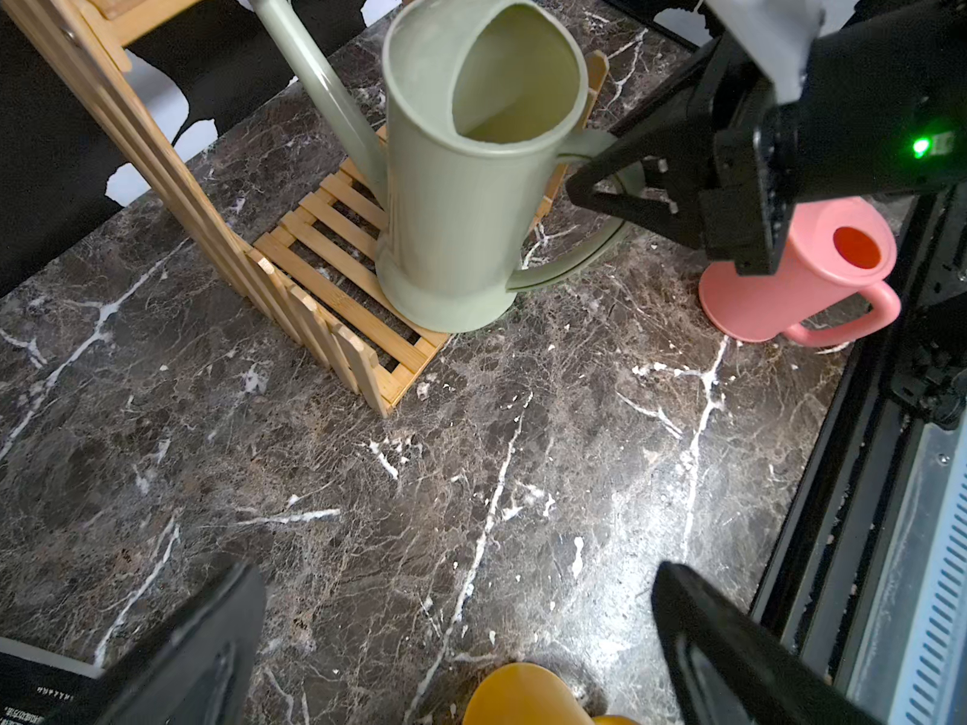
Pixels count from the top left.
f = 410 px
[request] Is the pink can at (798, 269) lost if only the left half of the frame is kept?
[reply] Yes.
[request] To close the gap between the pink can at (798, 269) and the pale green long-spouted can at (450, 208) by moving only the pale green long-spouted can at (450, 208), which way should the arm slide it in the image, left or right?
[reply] Right.
